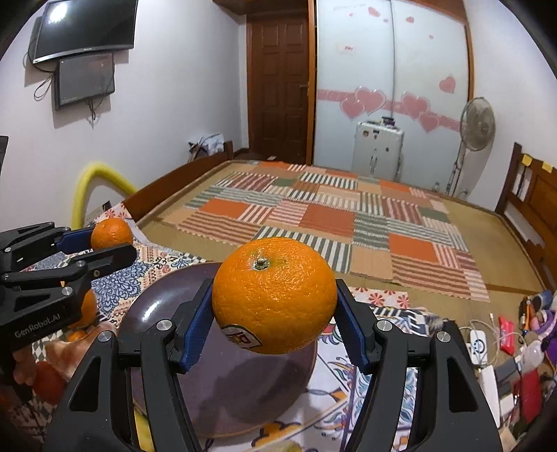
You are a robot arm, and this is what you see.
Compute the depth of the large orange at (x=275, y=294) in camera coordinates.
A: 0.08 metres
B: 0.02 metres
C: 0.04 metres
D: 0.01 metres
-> A
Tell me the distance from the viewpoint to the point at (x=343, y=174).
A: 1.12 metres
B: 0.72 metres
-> A
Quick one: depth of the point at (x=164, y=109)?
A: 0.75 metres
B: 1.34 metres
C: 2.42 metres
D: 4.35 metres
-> B
